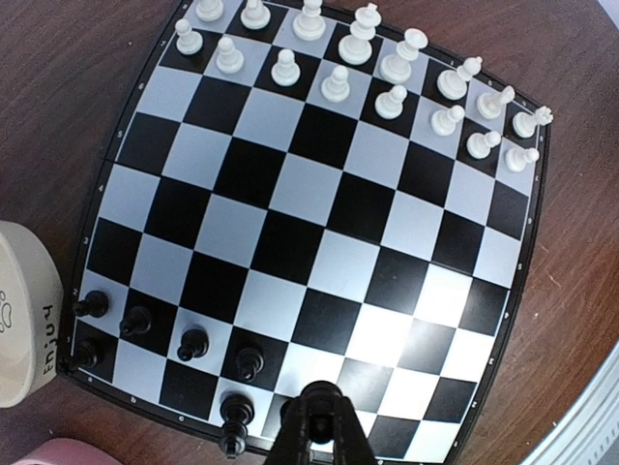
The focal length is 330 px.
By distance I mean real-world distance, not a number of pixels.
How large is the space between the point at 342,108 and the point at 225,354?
15.0cm

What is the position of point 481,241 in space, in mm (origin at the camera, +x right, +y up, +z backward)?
(99, 0, -182)

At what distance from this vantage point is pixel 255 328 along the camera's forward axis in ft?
0.55

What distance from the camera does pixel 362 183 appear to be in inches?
6.83

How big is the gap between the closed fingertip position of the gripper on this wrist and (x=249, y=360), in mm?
74

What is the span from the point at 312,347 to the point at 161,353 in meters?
0.09

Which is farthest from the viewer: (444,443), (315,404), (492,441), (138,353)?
(492,441)

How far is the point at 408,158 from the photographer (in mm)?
177

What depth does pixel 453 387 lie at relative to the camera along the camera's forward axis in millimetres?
180

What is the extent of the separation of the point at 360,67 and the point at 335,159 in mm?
61

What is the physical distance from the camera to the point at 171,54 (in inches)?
6.39

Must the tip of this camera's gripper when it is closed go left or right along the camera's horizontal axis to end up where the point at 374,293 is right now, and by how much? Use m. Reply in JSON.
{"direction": "right", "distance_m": 0.029}

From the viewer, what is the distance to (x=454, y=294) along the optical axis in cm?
17.9

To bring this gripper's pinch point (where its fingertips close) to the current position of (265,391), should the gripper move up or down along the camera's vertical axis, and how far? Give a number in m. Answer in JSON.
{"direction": "down", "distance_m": 0.030}

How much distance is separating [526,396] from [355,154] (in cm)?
22.9

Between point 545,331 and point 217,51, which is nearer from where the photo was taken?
point 217,51

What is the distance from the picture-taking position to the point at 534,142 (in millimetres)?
189

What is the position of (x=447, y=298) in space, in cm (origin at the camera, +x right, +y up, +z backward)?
(7.5, -3.3, -17.9)

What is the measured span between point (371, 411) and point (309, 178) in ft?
0.45

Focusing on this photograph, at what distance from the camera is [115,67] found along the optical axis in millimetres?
173

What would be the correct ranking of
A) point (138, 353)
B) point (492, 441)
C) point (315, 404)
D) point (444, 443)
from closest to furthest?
point (315, 404)
point (138, 353)
point (444, 443)
point (492, 441)

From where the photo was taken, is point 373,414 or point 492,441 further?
point 492,441

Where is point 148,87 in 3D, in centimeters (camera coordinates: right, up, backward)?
(-10.1, 9.1, -16.1)

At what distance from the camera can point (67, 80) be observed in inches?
6.63

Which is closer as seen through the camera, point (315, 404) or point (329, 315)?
point (315, 404)

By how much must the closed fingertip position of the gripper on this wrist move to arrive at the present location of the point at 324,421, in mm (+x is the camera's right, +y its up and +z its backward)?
(0, 4, 14)

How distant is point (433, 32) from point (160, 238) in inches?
9.19
